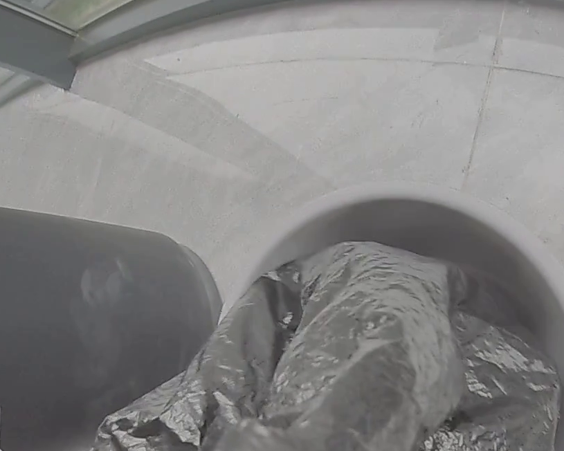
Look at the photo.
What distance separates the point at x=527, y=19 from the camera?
~37.6 cm.
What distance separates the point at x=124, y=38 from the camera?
~87.2 cm.
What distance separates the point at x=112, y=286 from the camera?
~39.8 cm.
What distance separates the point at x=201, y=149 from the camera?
~64.8 cm.
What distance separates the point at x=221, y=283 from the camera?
~56.4 cm.
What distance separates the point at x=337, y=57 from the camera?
~52.3 cm.
